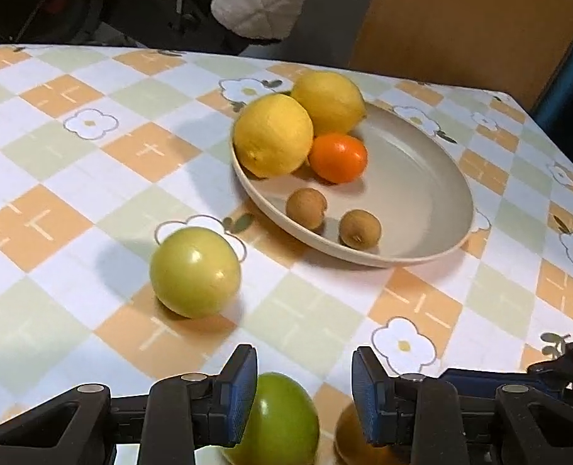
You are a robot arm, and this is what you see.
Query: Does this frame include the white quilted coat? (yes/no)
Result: no
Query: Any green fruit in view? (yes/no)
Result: yes
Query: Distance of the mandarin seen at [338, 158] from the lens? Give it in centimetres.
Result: 33.7 centimeters
